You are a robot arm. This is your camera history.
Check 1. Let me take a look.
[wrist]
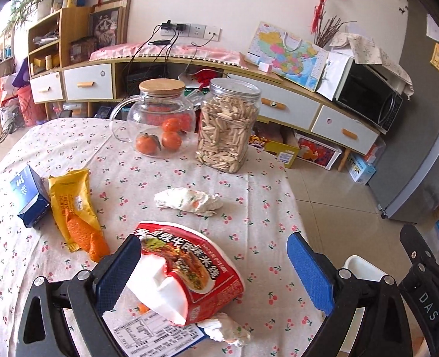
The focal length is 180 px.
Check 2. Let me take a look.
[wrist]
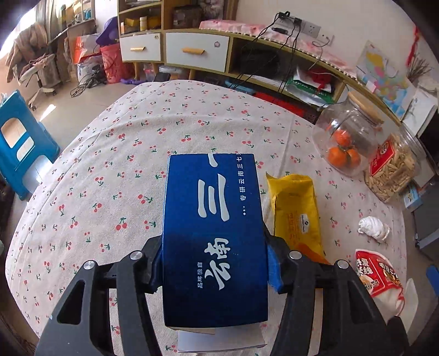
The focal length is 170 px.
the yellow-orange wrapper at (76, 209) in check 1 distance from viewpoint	203 millimetres
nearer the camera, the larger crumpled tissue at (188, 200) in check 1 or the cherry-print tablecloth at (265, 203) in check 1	the larger crumpled tissue
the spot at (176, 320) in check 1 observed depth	120 millimetres
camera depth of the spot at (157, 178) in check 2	202 millimetres
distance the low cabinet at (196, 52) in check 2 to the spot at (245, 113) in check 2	638 millimetres
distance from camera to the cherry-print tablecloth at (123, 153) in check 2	220 millimetres
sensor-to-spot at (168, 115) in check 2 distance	270 millimetres
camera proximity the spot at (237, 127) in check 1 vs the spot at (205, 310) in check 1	the spot at (205, 310) in check 1
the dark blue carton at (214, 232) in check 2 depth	86 millimetres
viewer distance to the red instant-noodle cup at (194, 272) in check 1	141 millimetres
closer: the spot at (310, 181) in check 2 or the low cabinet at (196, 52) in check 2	the spot at (310, 181) in check 2
